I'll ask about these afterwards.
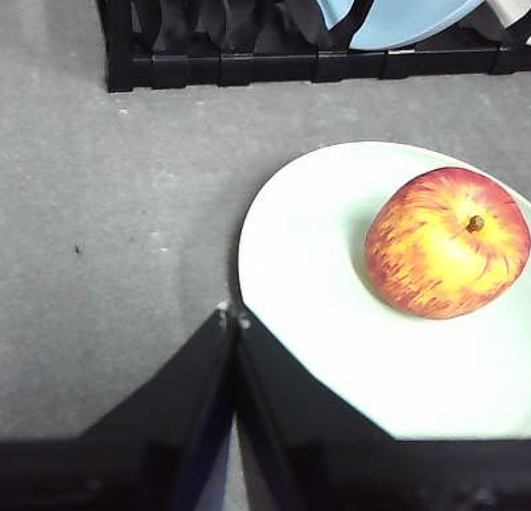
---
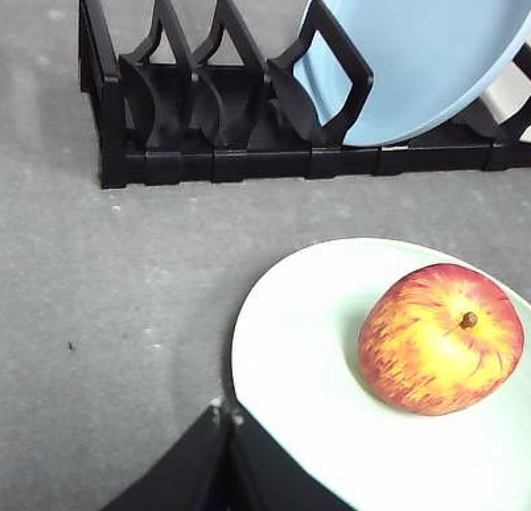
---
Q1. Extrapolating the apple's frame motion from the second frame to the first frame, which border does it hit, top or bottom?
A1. top

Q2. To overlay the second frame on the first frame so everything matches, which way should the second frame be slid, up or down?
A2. up

